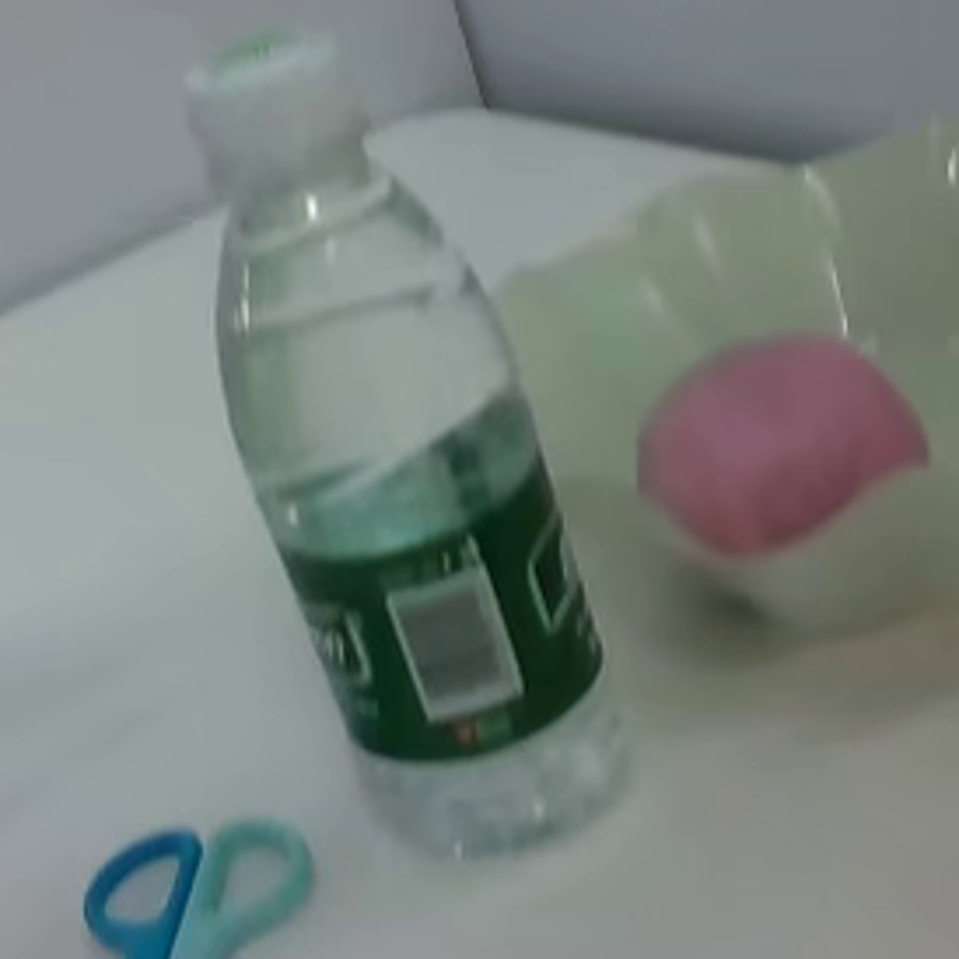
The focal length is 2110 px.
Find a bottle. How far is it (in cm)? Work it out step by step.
Pixel: (411, 540)
Endpoints: (248, 45), (530, 844)
Size in the image = √((530 - 248)² + (844 - 45)²) = 847 px
Actual size ≈ 17.6 cm
Distance from the camera = focal length × actual size / size in the image = 2110 × 17.6 / 847 = 43.8 cm
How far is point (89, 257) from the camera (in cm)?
91.0
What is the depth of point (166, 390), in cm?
75.9
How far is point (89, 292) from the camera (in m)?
0.88
